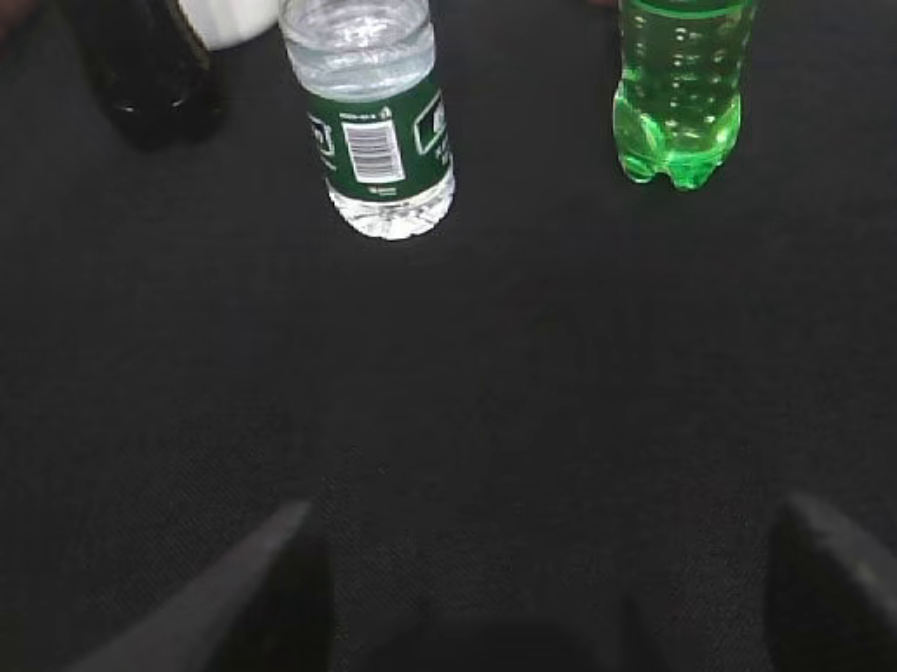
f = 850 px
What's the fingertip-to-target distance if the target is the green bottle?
Around 294 mm, I'd say.
